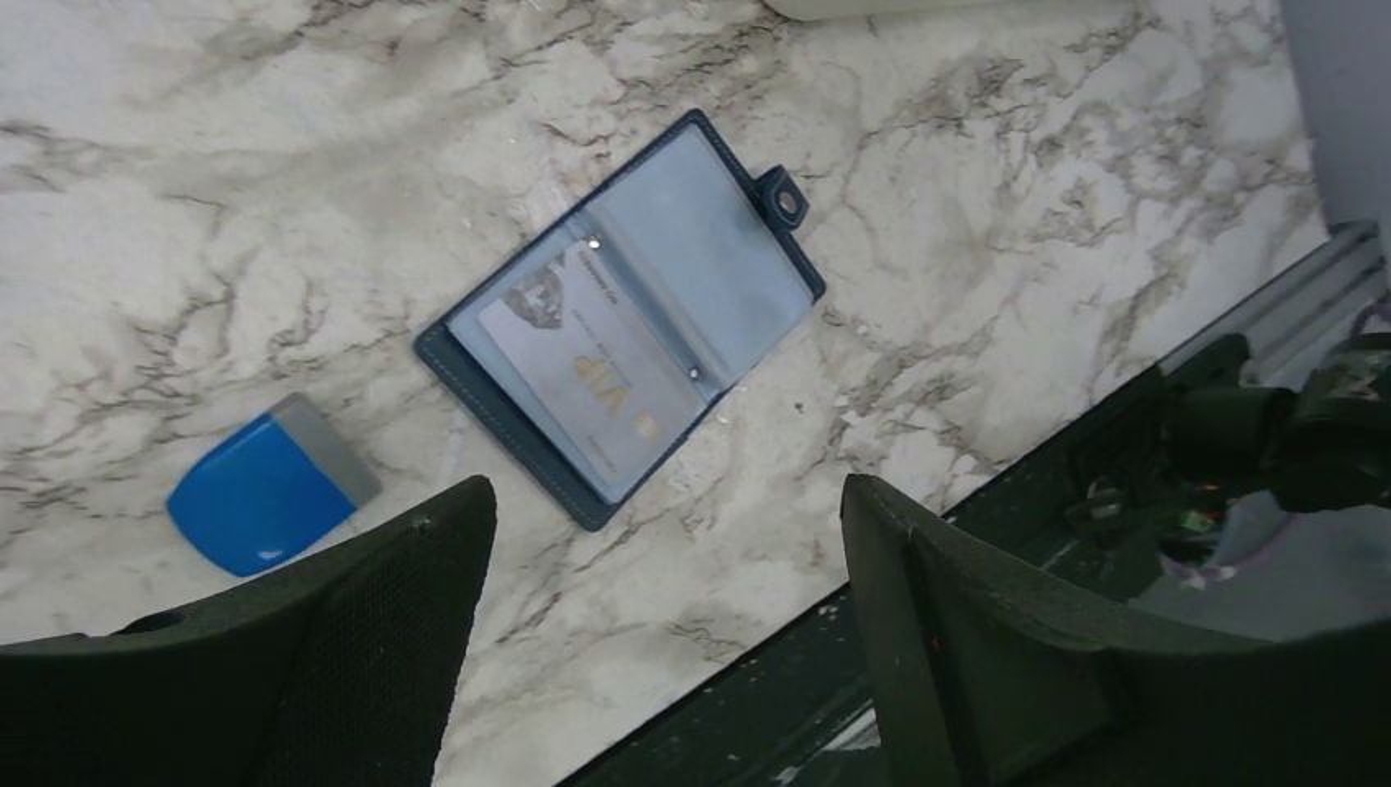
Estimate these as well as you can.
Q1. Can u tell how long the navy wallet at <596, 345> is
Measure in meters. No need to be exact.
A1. 0.16 meters

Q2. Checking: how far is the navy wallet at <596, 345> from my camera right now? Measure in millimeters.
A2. 282 millimeters

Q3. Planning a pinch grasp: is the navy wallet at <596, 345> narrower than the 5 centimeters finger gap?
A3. no

